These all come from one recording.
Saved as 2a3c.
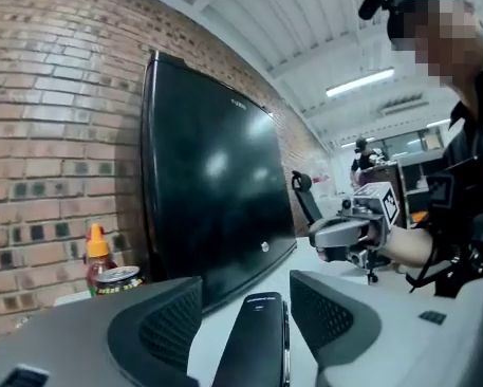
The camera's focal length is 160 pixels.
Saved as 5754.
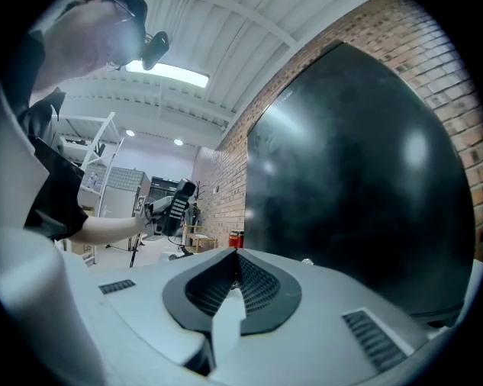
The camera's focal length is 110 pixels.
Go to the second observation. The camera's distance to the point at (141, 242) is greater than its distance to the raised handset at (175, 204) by 212.9 centimeters.
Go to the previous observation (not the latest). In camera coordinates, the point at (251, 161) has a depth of 36.1 centimeters.
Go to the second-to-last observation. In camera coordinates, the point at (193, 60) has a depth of 82.7 centimeters.
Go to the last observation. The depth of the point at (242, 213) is 104.6 centimeters.
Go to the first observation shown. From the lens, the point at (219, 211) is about 26.7 centimeters away.
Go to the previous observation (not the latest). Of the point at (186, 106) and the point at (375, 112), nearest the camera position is the point at (186, 106).
